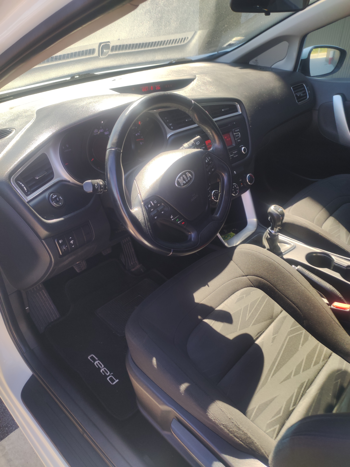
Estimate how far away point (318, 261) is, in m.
0.787
